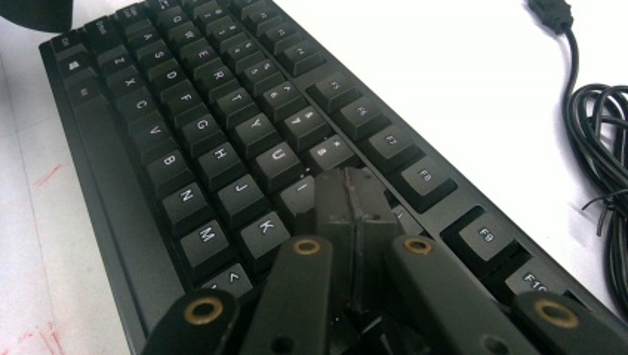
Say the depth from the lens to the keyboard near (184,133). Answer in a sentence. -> Measured from the camera, the keyboard near (184,133) is 13.5 cm away.
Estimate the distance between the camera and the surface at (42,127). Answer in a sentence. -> The distance between the lens and the surface at (42,127) is 16.8 cm.
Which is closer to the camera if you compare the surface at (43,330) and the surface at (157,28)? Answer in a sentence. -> Depth-wise, of the surface at (43,330) and the surface at (157,28), the nearer is the surface at (43,330).
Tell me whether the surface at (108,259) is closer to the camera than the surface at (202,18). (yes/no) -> yes
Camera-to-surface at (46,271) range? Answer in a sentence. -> By my estimate, the surface at (46,271) is 12.9 cm from the camera.
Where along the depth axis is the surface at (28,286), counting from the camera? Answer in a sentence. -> The estimated depth of the surface at (28,286) from the camera is 12.6 cm.
